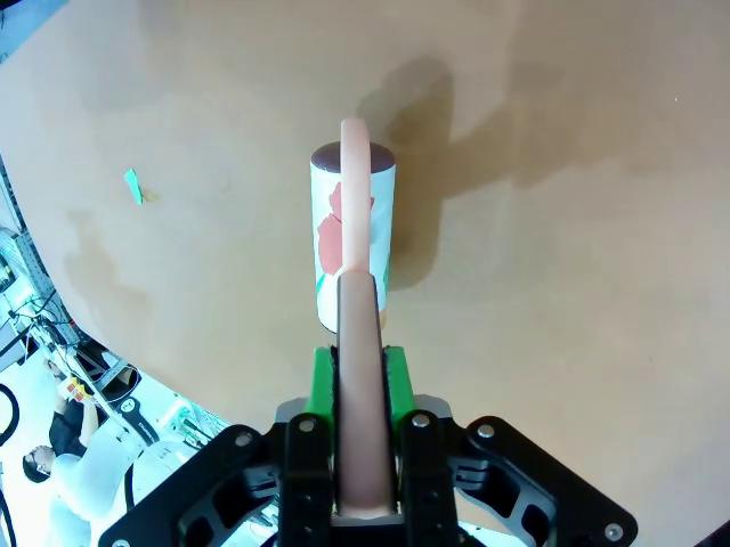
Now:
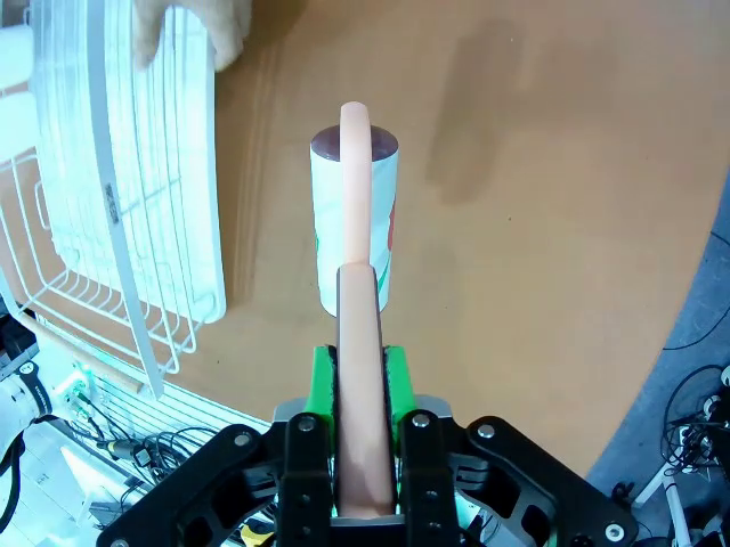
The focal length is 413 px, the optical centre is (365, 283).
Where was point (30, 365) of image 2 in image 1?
[131, 402]
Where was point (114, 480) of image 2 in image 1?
hidden
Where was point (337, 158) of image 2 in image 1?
moved
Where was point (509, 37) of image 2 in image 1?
[664, 85]
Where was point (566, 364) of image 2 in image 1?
[685, 485]
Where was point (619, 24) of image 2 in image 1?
out of view
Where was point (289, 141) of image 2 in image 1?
hidden
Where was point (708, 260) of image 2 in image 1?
out of view
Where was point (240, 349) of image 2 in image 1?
hidden
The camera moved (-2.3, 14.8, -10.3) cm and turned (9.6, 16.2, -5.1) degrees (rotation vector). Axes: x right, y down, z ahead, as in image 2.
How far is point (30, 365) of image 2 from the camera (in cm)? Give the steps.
In image 1: (131, 402)
Lens distortion: too large to triangulate
Depth ≈ 67.1 cm
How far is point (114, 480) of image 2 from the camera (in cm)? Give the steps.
In image 1: hidden, so can't triangulate
Depth ≈ 90.7 cm
